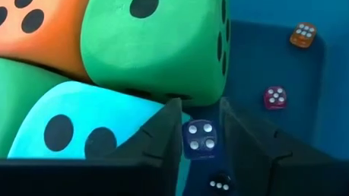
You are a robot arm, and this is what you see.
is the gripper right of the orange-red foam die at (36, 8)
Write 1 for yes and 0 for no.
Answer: 1
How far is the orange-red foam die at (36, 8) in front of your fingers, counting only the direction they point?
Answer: Still 2 inches.
